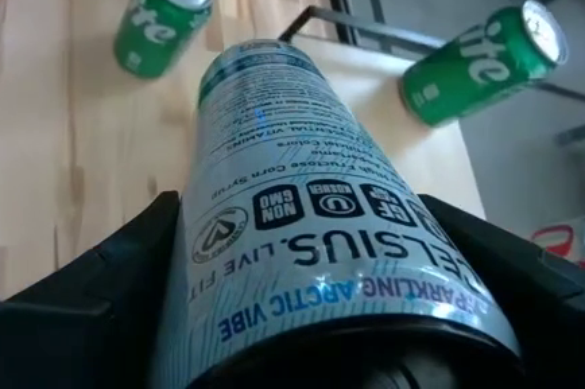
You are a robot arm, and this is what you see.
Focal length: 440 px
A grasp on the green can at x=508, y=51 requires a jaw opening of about six centimetres.
